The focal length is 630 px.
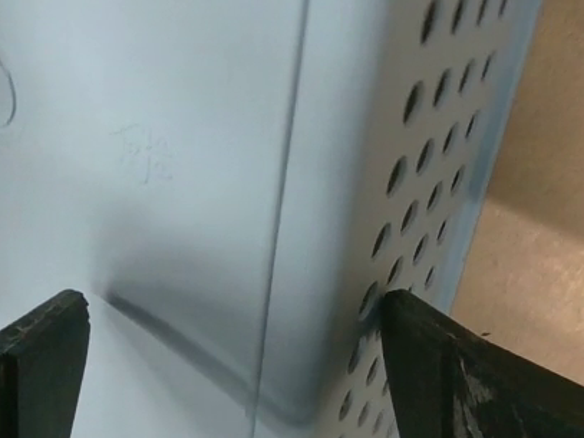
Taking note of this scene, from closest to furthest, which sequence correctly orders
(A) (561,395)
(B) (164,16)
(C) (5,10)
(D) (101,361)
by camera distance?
1. (A) (561,395)
2. (B) (164,16)
3. (C) (5,10)
4. (D) (101,361)

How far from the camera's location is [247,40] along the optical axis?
106mm

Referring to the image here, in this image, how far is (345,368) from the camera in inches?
5.31

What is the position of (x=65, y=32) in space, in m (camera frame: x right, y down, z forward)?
(-0.047, -0.039, 0.127)

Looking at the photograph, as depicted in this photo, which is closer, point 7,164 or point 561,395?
point 561,395

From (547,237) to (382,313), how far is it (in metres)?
0.061

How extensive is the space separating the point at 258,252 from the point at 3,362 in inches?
1.95

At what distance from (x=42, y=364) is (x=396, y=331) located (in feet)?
0.236

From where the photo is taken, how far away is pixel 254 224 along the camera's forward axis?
118mm

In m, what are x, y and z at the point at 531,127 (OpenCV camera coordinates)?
(0.062, -0.024, 0.169)

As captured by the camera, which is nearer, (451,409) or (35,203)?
(451,409)

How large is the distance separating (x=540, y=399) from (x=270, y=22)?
0.069 meters

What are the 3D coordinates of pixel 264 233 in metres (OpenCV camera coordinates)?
(-0.005, 0.003, 0.118)

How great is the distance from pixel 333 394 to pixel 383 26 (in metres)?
0.077

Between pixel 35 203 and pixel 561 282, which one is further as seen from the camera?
pixel 561 282

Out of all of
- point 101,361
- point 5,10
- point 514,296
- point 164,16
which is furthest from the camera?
point 514,296

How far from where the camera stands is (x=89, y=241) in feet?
0.475

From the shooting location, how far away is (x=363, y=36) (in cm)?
9.8

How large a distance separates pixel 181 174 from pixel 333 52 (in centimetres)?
4.1

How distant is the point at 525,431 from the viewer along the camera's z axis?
77mm

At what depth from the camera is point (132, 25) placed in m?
0.117

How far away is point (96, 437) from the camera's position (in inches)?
6.80

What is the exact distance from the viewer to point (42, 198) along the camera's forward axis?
149 millimetres
